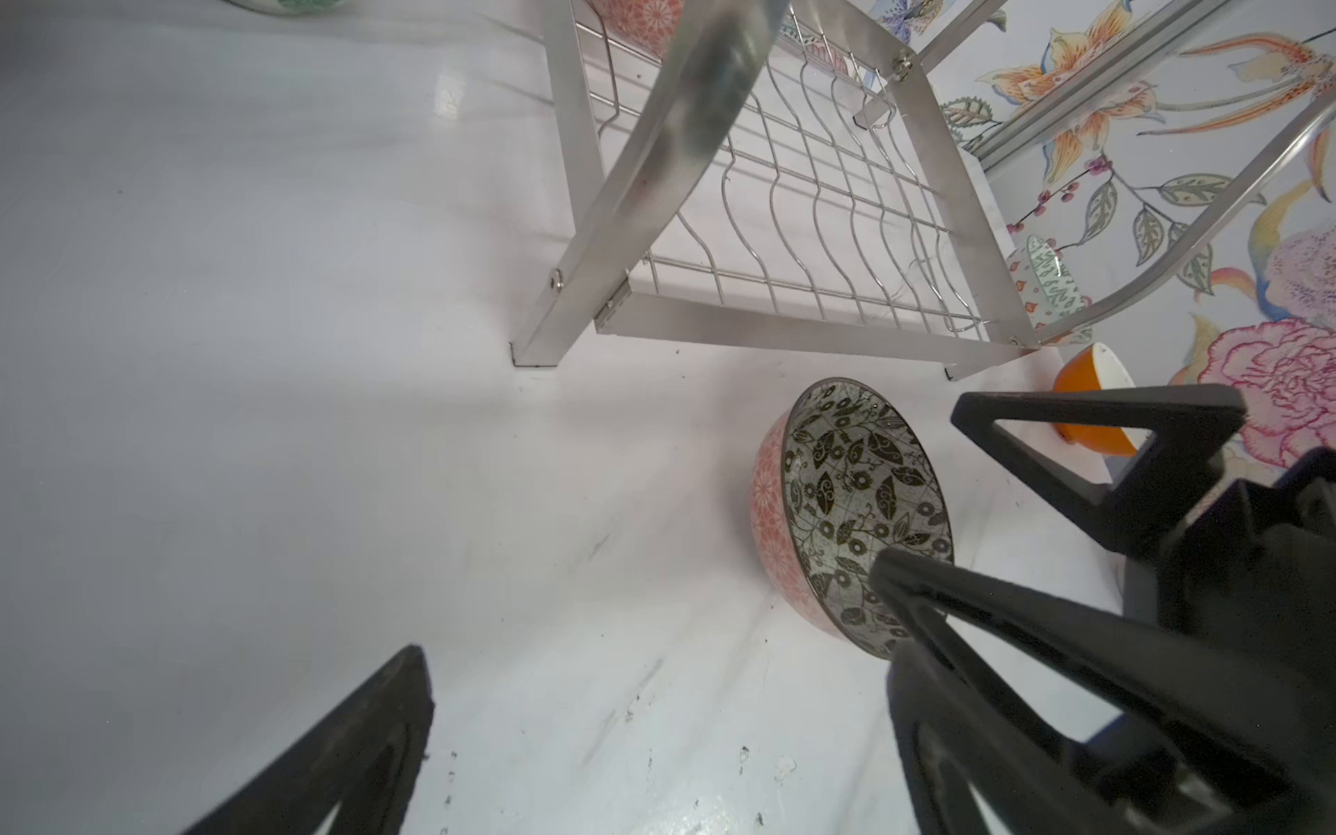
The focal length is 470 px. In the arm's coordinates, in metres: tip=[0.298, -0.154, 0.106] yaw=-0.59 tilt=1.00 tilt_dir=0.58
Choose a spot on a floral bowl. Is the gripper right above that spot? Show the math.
Floral bowl: at (846, 491)
Where the gripper would land: (523, 653)
Offset right in the image ≈ 0.152 m
Offset up in the image ≈ 0.070 m
Image right, in the arm's axes = (cos(yaw), sin(yaw)) = (cos(-0.59), sin(-0.59)) = (0.831, -0.556)
Image up, in the arm's axes = (-sin(yaw), cos(yaw)) = (0.556, 0.831)
Move = offset right × image right + offset up × image up = 0.152 × (0.831, -0.556) + 0.070 × (0.556, 0.831) = (0.165, -0.026) m
Target = tip + move = (0.298, -0.154) + (0.165, -0.026) = (0.463, -0.180) m
Distance to move = √(0.165² + (-0.026)²) = 0.167 m
Lined up (within 0.02 m)? 0.167 ≥ 0.02, so no
